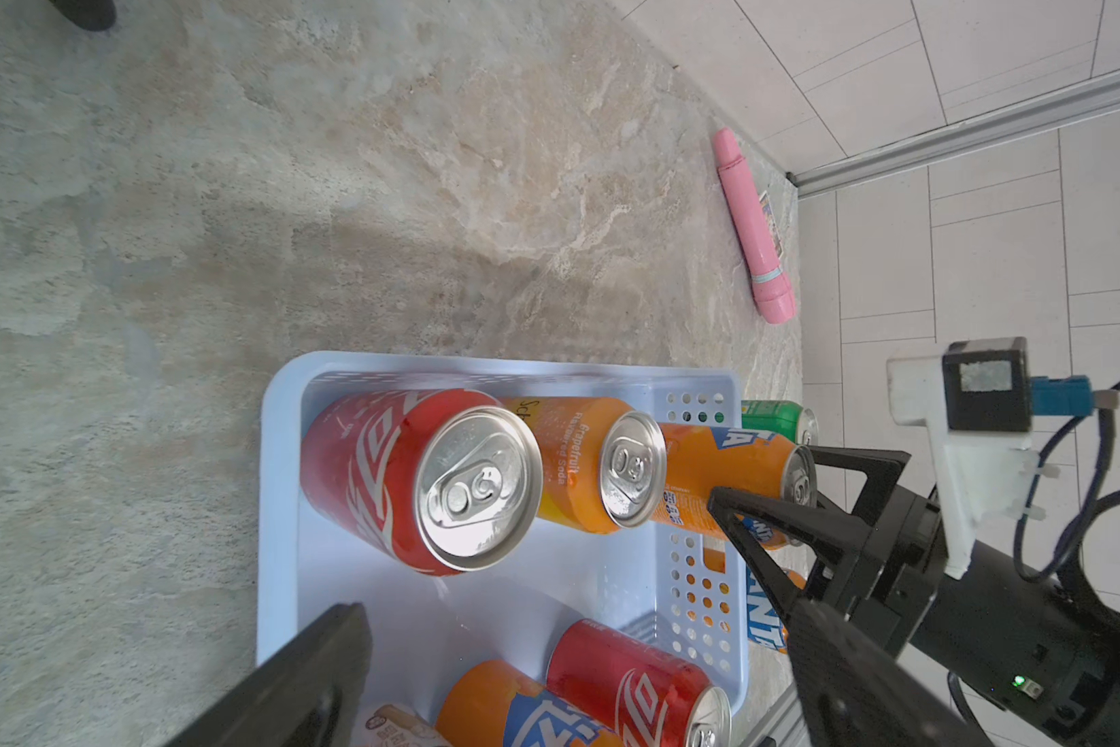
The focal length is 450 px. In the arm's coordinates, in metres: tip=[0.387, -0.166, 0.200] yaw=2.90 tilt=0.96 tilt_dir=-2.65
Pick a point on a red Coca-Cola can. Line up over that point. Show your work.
Red Coca-Cola can: pixel (421, 466)
Going straight down, the gripper lands at: (407, 547)
Error right in the picture: about -0.001 m
Error up in the picture: about 0.024 m
Picture right, in the arm's axes = (cos(yaw), sin(yaw)) = (cos(2.90), sin(2.90)) = (-0.971, 0.239)
Picture up, in the arm's axes = (-sin(yaw), cos(yaw)) = (-0.239, -0.971)
Move = error right * picture right + error up * picture up = -0.001 * (-0.971, 0.239) + 0.024 * (-0.239, -0.971) = (-0.005, -0.024) m
Target = tip + move = (0.387, -0.166) + (-0.005, -0.024) = (0.382, -0.190) m
Length of the move = sqrt((-0.005)^2 + (-0.024)^2) = 0.025 m
Already lined up (within 0.02 m)? 0.025 >= 0.02, so no
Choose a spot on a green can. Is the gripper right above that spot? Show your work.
Green can: pixel (784, 418)
Going straight down, the gripper lands at: (407, 547)
Error right in the picture: about 0.335 m
Error up in the picture: about 0.037 m
Picture right, in the arm's axes = (cos(yaw), sin(yaw)) = (cos(2.90), sin(2.90)) = (-0.971, 0.239)
Picture up, in the arm's axes = (-sin(yaw), cos(yaw)) = (-0.239, -0.971)
Move = error right * picture right + error up * picture up = 0.335 * (-0.971, 0.239) + 0.037 * (-0.239, -0.971) = (-0.334, 0.044) m
Target = tip + move = (0.387, -0.166) + (-0.334, 0.044) = (0.053, -0.122) m
Length of the move = sqrt((-0.334)^2 + 0.044^2) = 0.337 m
Lined up (within 0.02 m)? 0.337 >= 0.02, so no
